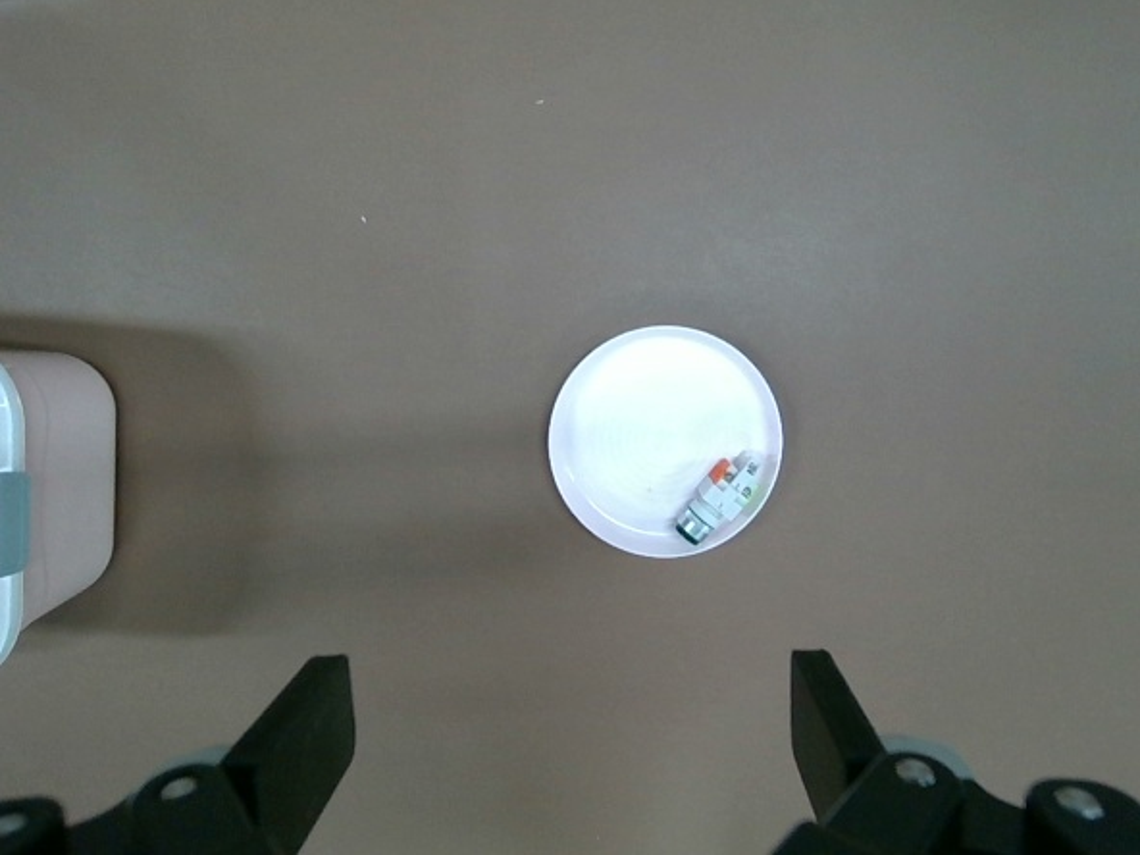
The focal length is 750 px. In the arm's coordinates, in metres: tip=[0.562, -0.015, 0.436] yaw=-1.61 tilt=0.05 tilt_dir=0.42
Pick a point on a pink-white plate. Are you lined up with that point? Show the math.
Pink-white plate: pixel (636, 434)
Where the gripper would land: (613, 429)
Gap right in the picture ≈ 0.018 m
Gap up in the picture ≈ -0.003 m
Picture right, in the arm's axes = (cos(yaw), sin(yaw)) = (cos(-1.61), sin(-1.61)) = (-0.039, -0.999)
Picture up, in the arm's axes = (-sin(yaw), cos(yaw)) = (0.999, -0.039)
Move = gap right × picture right + gap up × picture up = 0.018 × (-0.039, -0.999) + (-0.003) × (0.999, -0.039) = (-0.004, -0.018) m
New position = tip + move = (0.562, -0.015) + (-0.004, -0.018) = (0.558, -0.033) m
Length of the move = √((-0.004)² + (-0.018)²) = 0.018 m
Lined up (within 0.02 m)? 0.018 < 0.02, so yes
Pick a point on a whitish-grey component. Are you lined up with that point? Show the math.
Whitish-grey component: pixel (717, 499)
Where the gripper would land: (613, 429)
Gap right in the picture ≈ 0.080 m
Gap up in the picture ≈ -0.052 m
Picture right, in the arm's axes = (cos(yaw), sin(yaw)) = (cos(-1.61), sin(-1.61)) = (-0.039, -0.999)
Picture up, in the arm's axes = (-sin(yaw), cos(yaw)) = (0.999, -0.039)
Move = gap right × picture right + gap up × picture up = 0.080 × (-0.039, -0.999) + (-0.052) × (0.999, -0.039) = (-0.055, -0.078) m
New position = tip + move = (0.562, -0.015) + (-0.055, -0.078) = (0.507, -0.093) m
Length of the move = √((-0.055)² + (-0.078)²) = 0.095 m
Lined up (within 0.02 m)? 0.095 ≥ 0.02, so no
